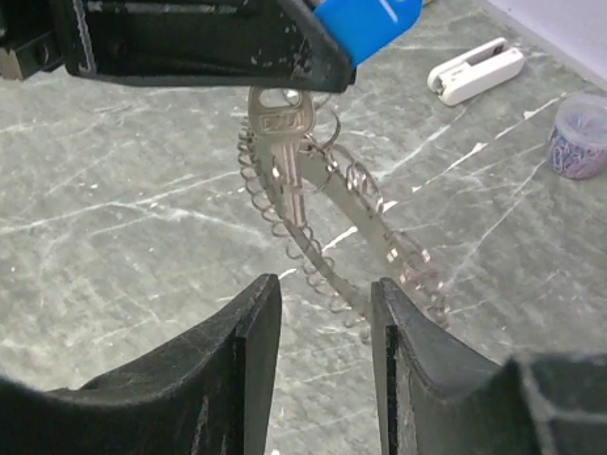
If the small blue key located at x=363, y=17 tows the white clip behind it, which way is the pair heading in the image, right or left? Left
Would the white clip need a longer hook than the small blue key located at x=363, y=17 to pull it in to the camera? Yes
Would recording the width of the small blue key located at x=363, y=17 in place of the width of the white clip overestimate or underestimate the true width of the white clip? Underestimate
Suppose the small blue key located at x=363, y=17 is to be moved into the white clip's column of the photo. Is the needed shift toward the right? Yes
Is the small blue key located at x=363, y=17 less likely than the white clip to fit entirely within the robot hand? No
